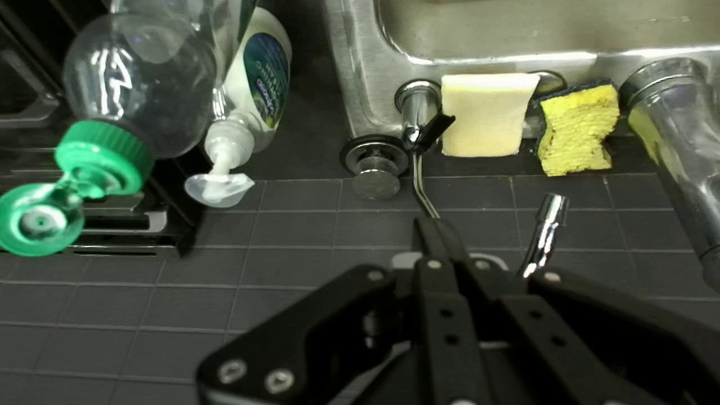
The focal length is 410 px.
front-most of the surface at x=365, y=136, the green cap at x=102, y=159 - the green cap at x=102, y=159
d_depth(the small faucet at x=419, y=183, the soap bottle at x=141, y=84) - 17.8 centimeters
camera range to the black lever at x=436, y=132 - 33.1 centimeters
